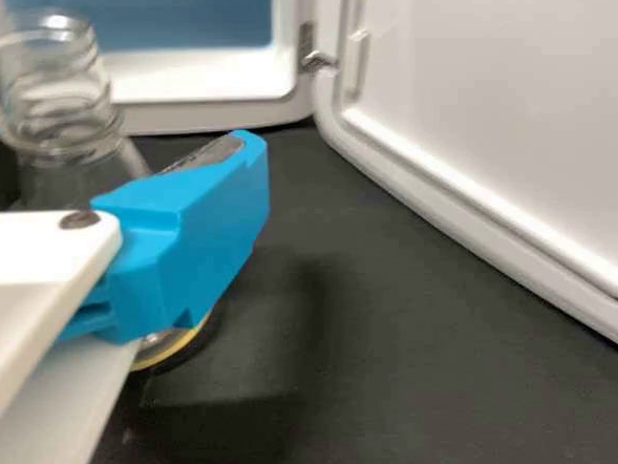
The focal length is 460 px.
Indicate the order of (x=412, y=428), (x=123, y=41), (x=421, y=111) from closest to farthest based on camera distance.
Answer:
(x=412, y=428)
(x=421, y=111)
(x=123, y=41)

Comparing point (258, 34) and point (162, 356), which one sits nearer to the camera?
point (162, 356)

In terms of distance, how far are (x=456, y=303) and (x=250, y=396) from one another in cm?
11.6

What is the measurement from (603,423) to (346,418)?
0.11m

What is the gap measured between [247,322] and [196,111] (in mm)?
180

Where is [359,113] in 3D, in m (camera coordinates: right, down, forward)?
(0.033, -0.077, 0.301)

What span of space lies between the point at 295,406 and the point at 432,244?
0.426 feet

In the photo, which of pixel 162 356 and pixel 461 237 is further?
pixel 461 237

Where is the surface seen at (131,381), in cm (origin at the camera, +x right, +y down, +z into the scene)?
(-7.8, 6.6, 20.1)

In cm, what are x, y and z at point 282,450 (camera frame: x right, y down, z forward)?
(-1.0, 8.7, 18.1)

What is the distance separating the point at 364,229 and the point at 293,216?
1.77 inches

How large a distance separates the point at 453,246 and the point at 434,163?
0.168 ft

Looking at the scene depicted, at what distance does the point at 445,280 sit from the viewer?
25.2 cm

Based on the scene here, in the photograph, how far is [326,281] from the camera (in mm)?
248

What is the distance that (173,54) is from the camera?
387 mm

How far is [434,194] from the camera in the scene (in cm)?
26.5

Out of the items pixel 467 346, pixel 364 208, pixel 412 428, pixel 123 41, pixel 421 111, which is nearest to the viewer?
pixel 412 428

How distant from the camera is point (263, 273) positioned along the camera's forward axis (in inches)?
9.86

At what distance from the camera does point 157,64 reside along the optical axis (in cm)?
37.1

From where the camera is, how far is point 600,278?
203 mm

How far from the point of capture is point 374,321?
22.9cm

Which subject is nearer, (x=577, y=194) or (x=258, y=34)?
(x=577, y=194)

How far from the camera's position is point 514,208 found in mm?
229
